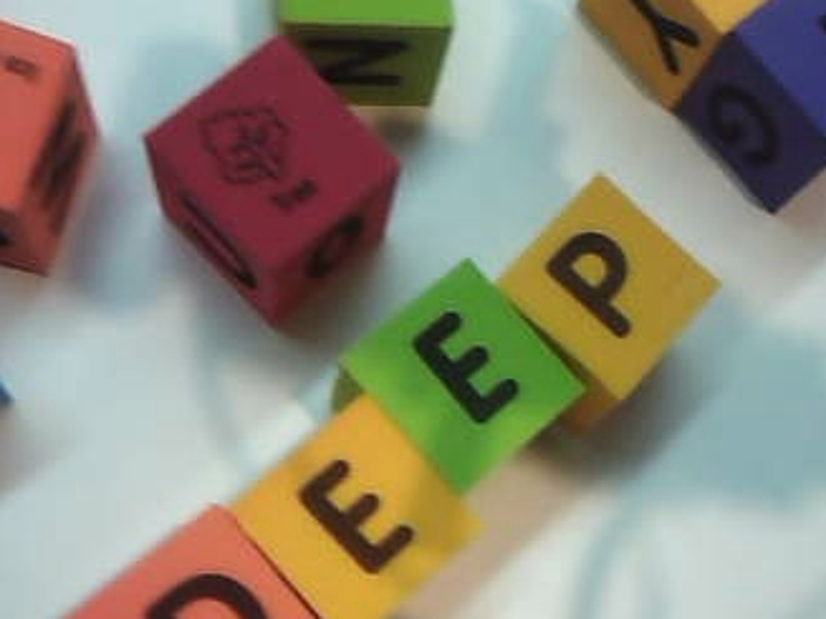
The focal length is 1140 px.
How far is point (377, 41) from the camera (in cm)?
34.3
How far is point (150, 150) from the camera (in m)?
0.317
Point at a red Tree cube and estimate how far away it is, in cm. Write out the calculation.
Pixel: (274, 178)
Edge pixels: (197, 95), (347, 259)
Span in the image = √((347 − 197)² + (259 − 95)²) = 222 px
Physical span ≈ 6.3 cm
Depth = focal length × physical span ÷ span in the image = 1140 × 6.3 ÷ 222 = 32.4 cm
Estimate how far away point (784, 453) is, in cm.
39.3
